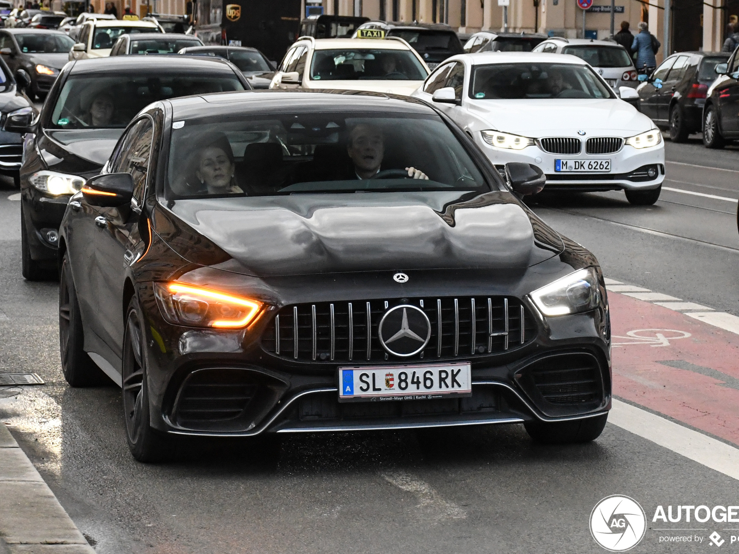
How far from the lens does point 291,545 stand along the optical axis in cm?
499

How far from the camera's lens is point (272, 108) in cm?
712

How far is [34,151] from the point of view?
11843mm

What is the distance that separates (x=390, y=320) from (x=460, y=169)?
5.19ft

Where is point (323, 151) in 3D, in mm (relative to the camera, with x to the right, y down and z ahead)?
(-205, -555, 6963)

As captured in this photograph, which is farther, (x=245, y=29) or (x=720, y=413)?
(x=245, y=29)

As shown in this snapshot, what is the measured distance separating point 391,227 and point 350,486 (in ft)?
3.43

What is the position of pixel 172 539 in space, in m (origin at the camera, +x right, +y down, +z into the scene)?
(-0.63, 0.84, 5.08)

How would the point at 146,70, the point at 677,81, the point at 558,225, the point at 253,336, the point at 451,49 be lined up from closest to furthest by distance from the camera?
the point at 253,336 < the point at 146,70 < the point at 558,225 < the point at 677,81 < the point at 451,49

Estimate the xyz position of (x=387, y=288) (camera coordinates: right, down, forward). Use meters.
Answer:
(0.06, 0.04, 5.66)

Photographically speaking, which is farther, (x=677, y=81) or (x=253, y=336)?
(x=677, y=81)

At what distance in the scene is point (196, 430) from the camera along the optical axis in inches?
227

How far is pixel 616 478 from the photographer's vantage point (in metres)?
5.77

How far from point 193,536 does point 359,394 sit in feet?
2.89

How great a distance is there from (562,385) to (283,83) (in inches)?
666

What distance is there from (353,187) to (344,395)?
1411 millimetres

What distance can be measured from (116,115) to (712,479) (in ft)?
25.0

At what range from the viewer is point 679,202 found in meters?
17.3

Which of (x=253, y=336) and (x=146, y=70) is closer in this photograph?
(x=253, y=336)

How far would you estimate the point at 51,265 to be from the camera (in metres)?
11.3

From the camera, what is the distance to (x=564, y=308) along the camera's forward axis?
5.87 m

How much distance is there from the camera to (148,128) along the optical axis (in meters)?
7.38

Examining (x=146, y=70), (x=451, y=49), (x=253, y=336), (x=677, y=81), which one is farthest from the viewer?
(x=451, y=49)
